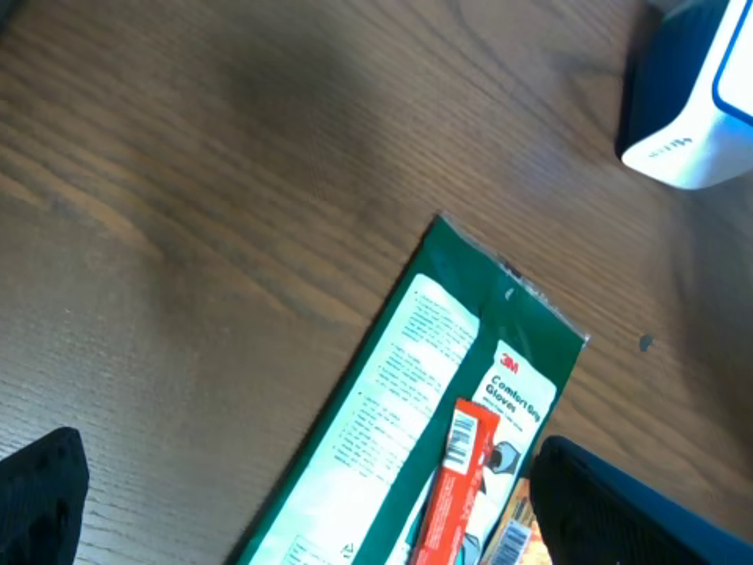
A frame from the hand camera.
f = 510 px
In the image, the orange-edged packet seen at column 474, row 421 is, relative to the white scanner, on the left.
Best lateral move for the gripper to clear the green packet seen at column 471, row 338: left.
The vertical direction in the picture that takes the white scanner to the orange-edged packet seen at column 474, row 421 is down.
